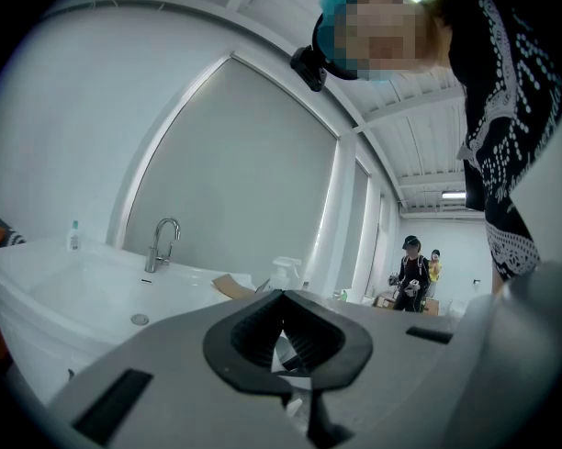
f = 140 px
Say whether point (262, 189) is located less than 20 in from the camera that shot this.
no
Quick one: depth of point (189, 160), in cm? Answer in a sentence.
The range from the camera to point (189, 160) is 71.9 cm.
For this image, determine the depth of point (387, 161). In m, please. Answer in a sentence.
Seen from the camera, point (387, 161) lies at a depth of 1.805 m.
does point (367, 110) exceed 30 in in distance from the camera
yes
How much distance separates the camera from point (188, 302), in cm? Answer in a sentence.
The camera sees point (188, 302) at a depth of 47.3 cm.
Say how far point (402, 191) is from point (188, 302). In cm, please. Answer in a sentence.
The straight-line distance between point (402, 191) and point (188, 302) is 376.4 cm.
